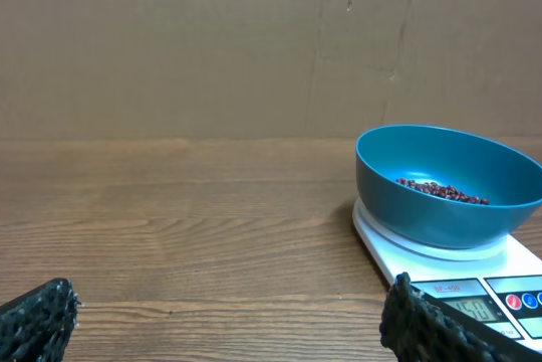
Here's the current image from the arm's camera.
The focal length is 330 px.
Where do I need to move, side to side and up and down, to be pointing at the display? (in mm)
200 mm right, 136 mm down
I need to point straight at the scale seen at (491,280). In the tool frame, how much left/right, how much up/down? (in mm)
228 mm right, 132 mm down
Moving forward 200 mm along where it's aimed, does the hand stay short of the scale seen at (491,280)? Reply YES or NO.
NO
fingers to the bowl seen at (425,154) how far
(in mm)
380 mm
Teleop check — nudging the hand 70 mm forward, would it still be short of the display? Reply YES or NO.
YES
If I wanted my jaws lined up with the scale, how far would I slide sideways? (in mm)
228 mm right
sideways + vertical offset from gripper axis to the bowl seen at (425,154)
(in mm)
229 mm right, 70 mm down
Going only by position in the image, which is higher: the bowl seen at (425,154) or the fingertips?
the bowl seen at (425,154)
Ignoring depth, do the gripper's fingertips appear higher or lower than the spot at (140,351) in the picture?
higher
